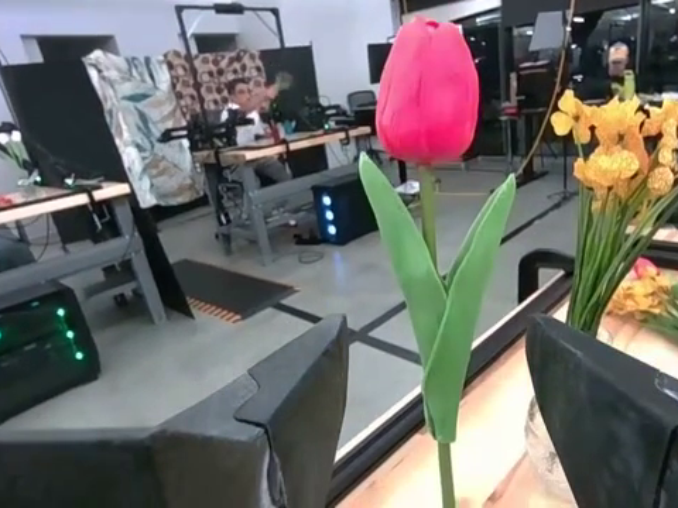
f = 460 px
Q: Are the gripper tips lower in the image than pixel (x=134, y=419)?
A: No
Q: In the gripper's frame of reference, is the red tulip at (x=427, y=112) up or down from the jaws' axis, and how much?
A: Up: 4.9 cm
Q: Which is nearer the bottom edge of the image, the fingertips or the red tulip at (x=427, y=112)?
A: The fingertips
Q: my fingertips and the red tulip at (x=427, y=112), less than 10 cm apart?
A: Yes
